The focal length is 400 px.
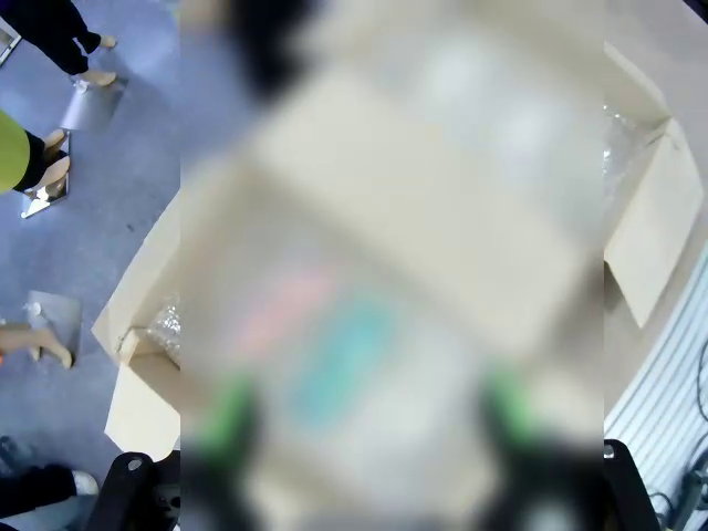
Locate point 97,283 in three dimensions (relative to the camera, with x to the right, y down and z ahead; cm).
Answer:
(-108.0, 5.2, 145.7)

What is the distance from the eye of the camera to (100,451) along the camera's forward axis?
1370 mm

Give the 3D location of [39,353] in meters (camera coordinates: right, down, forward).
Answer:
(-1.468, 0.383, 1.436)

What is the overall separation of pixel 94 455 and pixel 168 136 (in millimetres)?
1427

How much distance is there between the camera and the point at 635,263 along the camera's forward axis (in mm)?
342

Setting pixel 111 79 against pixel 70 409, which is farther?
pixel 111 79

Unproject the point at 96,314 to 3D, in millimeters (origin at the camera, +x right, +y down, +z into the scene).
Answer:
(-1080, 182, 1442)

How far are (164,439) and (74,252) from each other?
1555 millimetres

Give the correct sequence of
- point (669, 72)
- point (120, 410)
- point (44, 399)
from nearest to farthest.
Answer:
point (120, 410), point (669, 72), point (44, 399)

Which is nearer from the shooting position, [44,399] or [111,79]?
[44,399]

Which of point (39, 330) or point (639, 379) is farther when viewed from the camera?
point (39, 330)

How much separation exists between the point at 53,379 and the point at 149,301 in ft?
5.003

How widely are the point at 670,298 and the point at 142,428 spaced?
68.9cm

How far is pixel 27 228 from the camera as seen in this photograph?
152.7 centimetres

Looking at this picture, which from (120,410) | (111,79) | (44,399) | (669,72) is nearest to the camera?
(120,410)

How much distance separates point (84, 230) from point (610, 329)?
186.6 cm

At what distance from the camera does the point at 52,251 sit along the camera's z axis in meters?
1.497

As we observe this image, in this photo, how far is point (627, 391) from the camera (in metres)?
0.424

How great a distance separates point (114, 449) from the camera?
136.9 centimetres

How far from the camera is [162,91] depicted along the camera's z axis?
1539 millimetres

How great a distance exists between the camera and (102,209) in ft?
4.906

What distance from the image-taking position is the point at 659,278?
35.9 cm

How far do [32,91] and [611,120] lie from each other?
2.684 m
